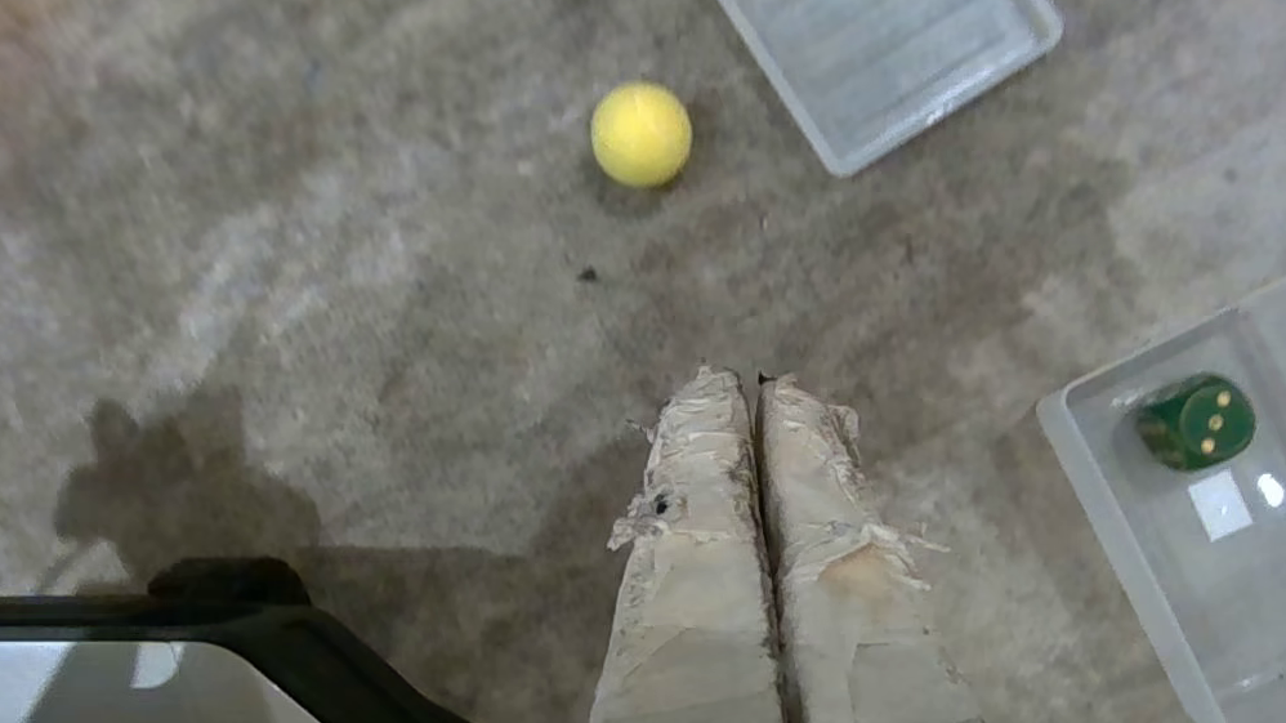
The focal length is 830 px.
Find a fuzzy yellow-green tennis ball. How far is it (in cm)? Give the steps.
Position in the image: (638, 125)
Opposite edges: (641, 83), (641, 187)
Apparent span = 187 - 83 = 104 px
True span ≈ 6.4 cm
Depth = focal length · true span / apparent span = 830 · 6.4 / 104 = 51.1 cm
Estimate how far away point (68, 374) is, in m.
0.613
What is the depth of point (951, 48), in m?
0.565
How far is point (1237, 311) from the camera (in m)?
0.558
